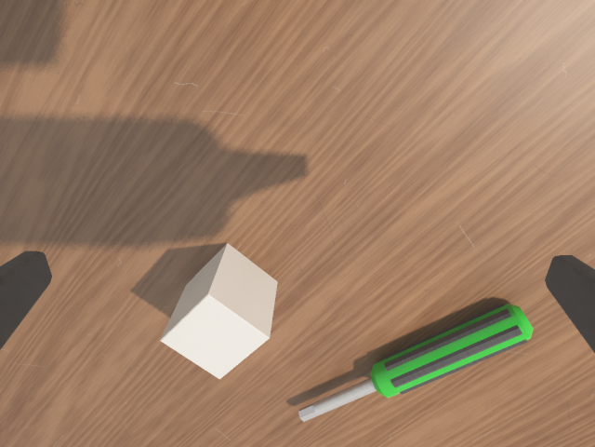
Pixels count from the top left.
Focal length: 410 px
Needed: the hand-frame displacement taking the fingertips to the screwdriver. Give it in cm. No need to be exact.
Right by 6 cm, down by 10 cm, forward by 7 cm.
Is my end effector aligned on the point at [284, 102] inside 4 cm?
Yes.
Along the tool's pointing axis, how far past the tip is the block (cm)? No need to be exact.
5 cm.
